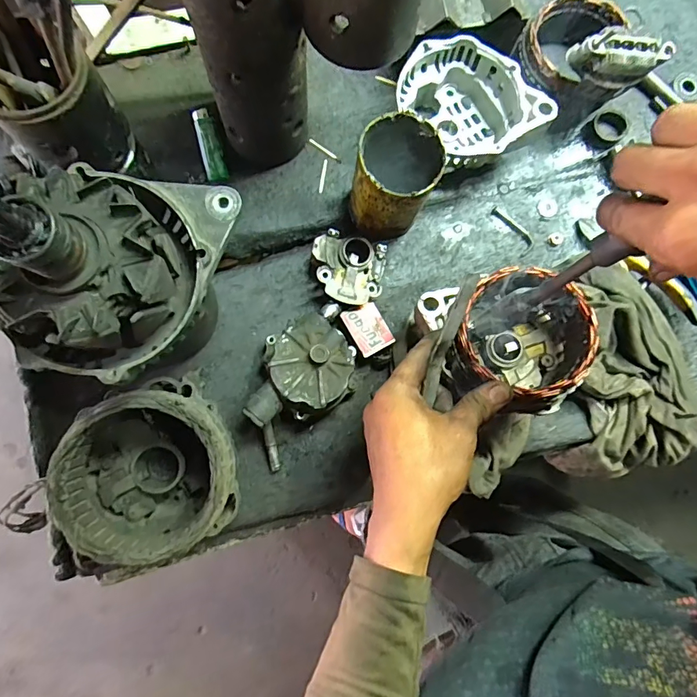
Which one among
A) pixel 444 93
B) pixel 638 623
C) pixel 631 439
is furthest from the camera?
pixel 444 93

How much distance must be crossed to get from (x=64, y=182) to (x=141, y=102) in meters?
0.288

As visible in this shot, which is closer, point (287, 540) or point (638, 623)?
point (638, 623)

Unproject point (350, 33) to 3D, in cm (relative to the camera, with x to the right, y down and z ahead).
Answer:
(0.1, -22.0, 31.3)

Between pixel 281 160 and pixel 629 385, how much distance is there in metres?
0.417

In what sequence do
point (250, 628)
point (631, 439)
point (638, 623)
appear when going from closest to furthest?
1. point (638, 623)
2. point (631, 439)
3. point (250, 628)

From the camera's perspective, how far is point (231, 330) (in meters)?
0.474

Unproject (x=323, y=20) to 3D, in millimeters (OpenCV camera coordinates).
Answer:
(-17, -225, 306)

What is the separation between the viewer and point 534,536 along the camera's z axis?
18.14 inches

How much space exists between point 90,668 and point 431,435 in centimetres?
140.8

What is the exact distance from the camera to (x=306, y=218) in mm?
486

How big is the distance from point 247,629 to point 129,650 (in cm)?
32.9

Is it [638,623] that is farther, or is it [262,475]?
[262,475]

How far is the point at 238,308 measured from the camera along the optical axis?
18.75 inches

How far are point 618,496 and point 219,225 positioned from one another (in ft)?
4.676

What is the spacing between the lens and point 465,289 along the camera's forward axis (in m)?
0.340

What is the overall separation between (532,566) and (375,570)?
0.215 m

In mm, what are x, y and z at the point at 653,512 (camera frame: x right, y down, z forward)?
(888, 477, 1304)

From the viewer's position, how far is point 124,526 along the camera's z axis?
1.278ft

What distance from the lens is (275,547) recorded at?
48.75 inches

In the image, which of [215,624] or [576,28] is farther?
[215,624]

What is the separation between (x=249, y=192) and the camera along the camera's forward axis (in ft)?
1.571

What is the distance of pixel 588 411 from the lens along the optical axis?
0.466 meters
